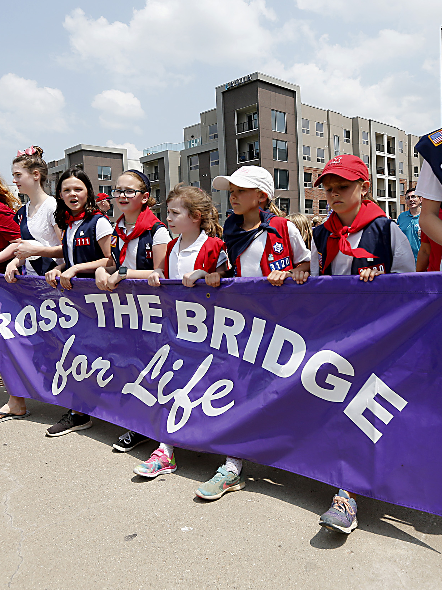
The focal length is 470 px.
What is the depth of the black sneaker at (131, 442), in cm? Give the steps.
Edges: (112, 446), (150, 438)
Physical span across the line of sight ≈ 27.6 cm
Span in the image = √((150 − 112)² + (446 − 438)²) = 39 px
Distance from the camera = focal length × physical span / span in the image = 470 × 27.6 / 39 = 332.6 cm
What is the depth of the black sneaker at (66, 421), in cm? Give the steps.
Edges: (46, 430), (90, 418)
Physical span across the line of sight ≈ 37.1 cm
Span in the image = √((90 − 46)² + (430 − 418)²) = 46 px
Distance from the camera = focal length × physical span / span in the image = 470 × 37.1 / 46 = 379.1 cm
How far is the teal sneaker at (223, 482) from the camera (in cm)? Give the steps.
Edges: (195, 494), (243, 475)
Physical span across the line of sight ≈ 29.3 cm
Span in the image = √((243 − 195)² + (494 − 475)²) = 52 px
Distance from the camera = focal length × physical span / span in the image = 470 × 29.3 / 52 = 264.8 cm
